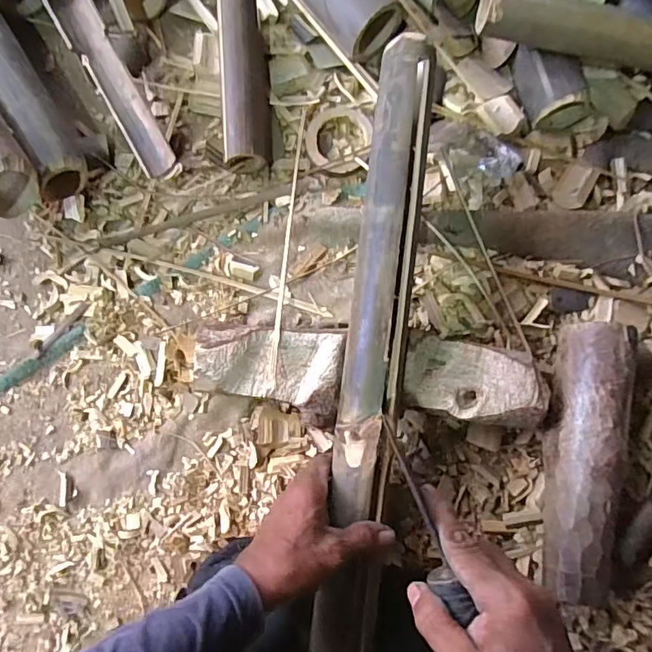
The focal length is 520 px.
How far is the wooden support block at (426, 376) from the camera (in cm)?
50.1
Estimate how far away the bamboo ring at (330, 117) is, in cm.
56.8
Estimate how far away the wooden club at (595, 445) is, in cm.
48.2
